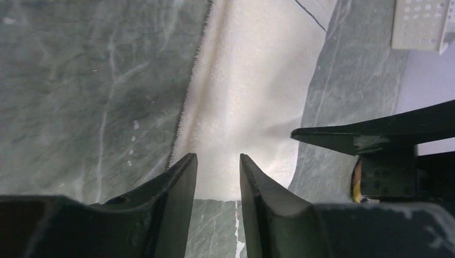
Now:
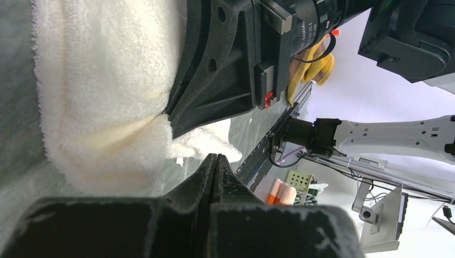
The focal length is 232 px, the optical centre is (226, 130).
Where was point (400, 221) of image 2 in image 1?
out of view
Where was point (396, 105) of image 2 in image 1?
out of view
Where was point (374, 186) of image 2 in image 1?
out of view
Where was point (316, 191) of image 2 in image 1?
out of view
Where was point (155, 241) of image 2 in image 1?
on the gripper
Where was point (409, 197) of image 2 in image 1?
out of view
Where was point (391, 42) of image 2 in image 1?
moved
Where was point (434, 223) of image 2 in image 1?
out of view
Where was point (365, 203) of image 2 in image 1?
out of view
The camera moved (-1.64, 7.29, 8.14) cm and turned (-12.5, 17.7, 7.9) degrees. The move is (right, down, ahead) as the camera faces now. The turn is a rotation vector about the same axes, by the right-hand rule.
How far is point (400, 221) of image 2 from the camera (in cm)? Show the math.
Same point in image 1: out of view, so can't triangulate
Depth ≈ 66.9 cm
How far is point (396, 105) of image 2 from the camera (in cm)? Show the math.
Same point in image 1: out of view, so can't triangulate
Depth ≈ 69.6 cm
